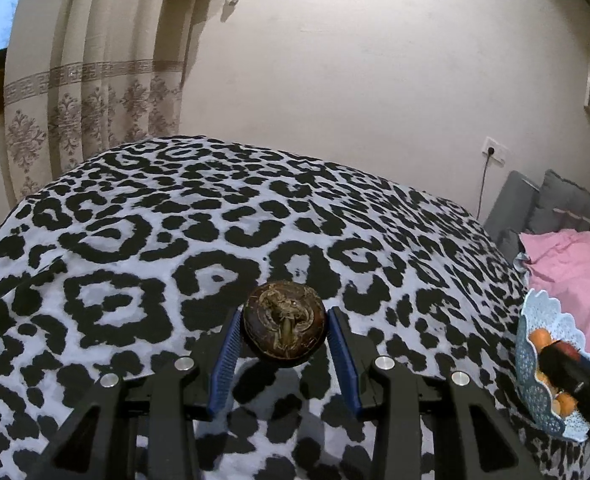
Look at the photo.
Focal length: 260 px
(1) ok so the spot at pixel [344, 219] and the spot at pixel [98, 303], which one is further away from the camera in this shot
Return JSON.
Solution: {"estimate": "spot at pixel [344, 219]"}
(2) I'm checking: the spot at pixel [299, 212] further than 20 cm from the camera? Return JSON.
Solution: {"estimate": true}
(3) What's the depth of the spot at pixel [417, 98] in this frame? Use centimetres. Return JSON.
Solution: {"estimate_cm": 92.0}
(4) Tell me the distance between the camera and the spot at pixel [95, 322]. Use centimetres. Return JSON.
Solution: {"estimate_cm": 13.7}
